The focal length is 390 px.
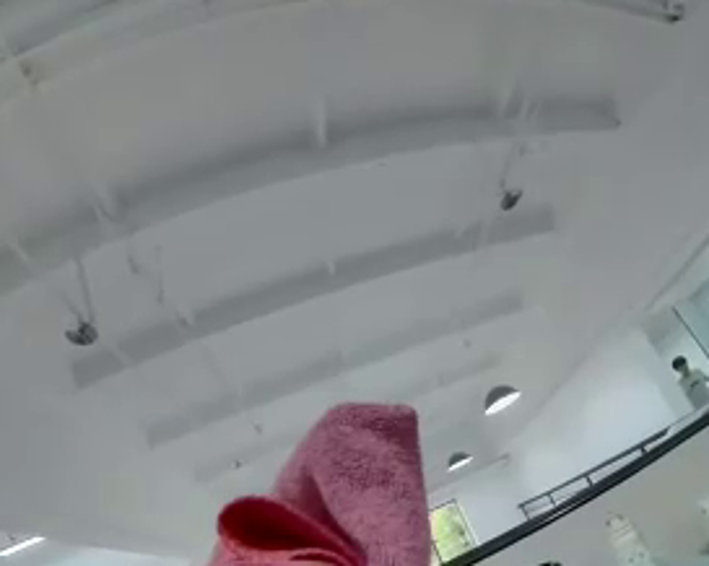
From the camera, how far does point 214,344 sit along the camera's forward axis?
151.74 inches

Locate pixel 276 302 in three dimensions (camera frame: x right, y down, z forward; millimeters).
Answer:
(-743, 171, 3754)

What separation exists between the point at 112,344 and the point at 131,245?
1039mm

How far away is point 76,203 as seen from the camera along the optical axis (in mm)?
2303

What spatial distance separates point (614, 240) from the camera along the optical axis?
3828 millimetres

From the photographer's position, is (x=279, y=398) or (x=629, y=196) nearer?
(x=629, y=196)

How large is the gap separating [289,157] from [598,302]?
147.29 inches

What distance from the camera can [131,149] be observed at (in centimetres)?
227.1

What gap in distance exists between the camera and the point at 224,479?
529.1 cm

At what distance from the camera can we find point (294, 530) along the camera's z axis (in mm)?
85

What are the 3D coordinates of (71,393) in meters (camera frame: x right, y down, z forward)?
(-2.751, 0.890, 3.256)

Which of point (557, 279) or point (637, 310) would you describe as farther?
point (557, 279)

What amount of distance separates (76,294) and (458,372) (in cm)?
512.5

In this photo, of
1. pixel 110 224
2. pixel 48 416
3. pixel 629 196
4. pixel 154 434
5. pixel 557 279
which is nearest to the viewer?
pixel 110 224

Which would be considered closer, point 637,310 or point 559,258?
point 637,310

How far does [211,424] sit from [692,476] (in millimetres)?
4752

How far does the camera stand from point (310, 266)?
3.77 meters

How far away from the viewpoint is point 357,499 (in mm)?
88

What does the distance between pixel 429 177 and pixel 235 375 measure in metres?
2.94

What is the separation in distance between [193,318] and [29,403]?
168.0 centimetres

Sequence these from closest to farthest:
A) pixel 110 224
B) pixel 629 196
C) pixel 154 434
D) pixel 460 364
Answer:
pixel 110 224, pixel 629 196, pixel 154 434, pixel 460 364

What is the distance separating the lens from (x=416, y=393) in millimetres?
5828

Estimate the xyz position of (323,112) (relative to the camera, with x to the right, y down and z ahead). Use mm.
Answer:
(-212, -1139, 2662)
